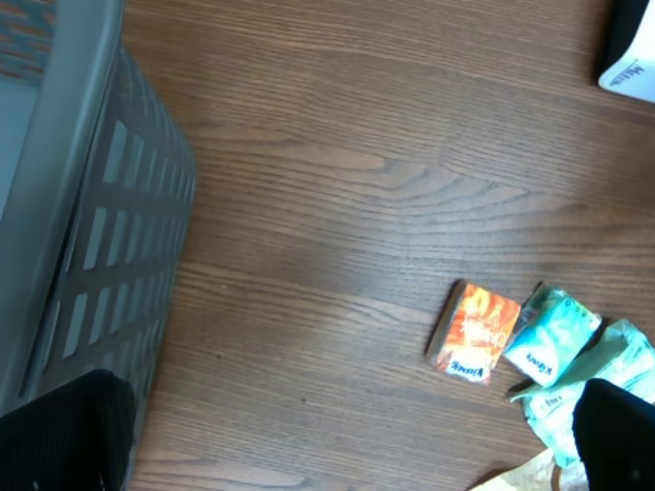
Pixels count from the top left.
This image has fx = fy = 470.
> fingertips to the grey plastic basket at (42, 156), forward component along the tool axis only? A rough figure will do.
4 centimeters.
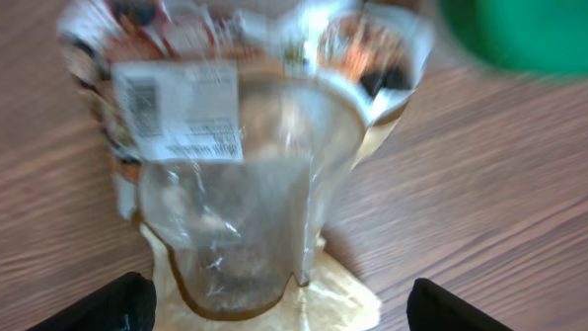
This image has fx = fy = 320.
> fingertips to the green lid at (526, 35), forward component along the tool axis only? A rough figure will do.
2 centimeters.
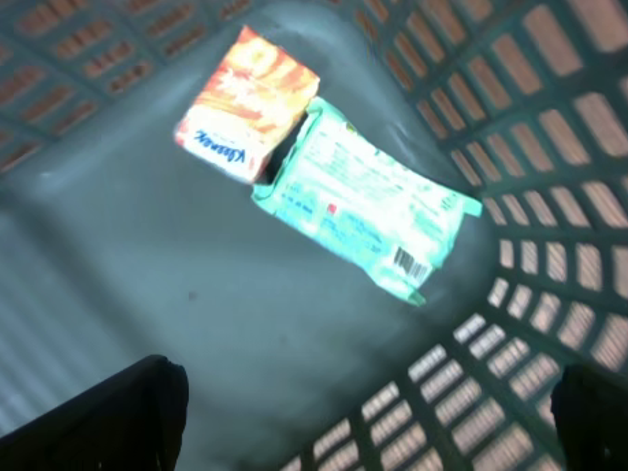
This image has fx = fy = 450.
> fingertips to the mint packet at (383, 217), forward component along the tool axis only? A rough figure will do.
17 centimeters.
